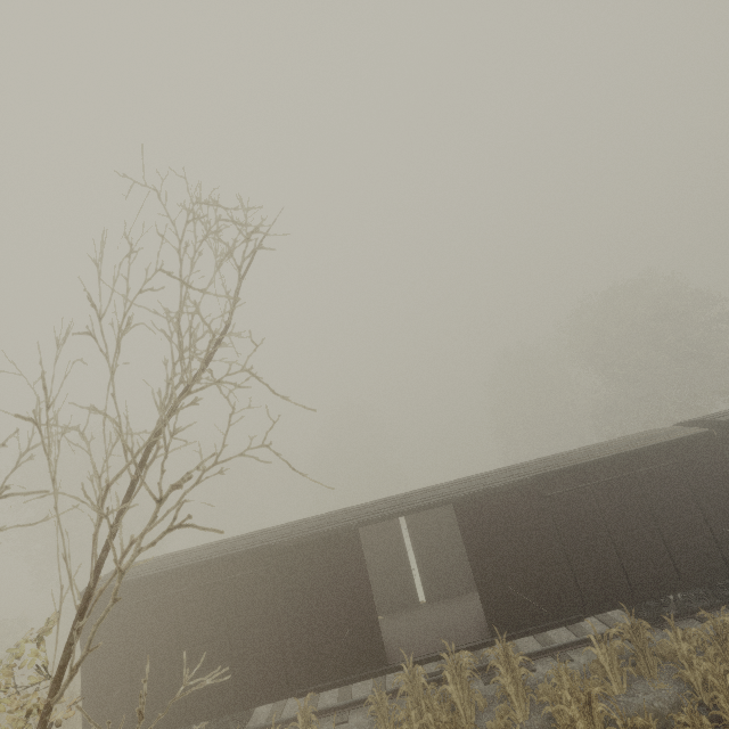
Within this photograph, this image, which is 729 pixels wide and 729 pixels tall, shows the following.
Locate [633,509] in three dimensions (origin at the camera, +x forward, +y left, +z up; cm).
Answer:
(1015, -750, -404)

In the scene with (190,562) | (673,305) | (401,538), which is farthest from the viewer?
(673,305)

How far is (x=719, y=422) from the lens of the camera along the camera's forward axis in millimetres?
11336

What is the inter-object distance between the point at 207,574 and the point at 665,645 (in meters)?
12.1

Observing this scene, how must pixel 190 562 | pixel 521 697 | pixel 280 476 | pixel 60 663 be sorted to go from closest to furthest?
pixel 60 663, pixel 521 697, pixel 190 562, pixel 280 476

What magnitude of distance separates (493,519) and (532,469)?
1989mm

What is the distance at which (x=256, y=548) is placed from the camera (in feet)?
33.5

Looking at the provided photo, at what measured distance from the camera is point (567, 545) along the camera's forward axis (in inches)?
393

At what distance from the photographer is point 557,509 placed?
33.6ft

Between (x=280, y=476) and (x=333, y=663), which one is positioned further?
(x=280, y=476)

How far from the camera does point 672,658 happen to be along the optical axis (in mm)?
9016

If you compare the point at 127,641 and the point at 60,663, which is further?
the point at 127,641

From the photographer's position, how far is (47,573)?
103 ft

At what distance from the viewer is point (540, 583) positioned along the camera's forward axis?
9.73m

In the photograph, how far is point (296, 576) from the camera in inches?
393

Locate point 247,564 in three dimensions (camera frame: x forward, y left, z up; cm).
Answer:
(1015, 325, -557)

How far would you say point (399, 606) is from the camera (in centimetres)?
1268

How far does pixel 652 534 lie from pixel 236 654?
11618mm

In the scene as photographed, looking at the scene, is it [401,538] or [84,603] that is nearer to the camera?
[84,603]
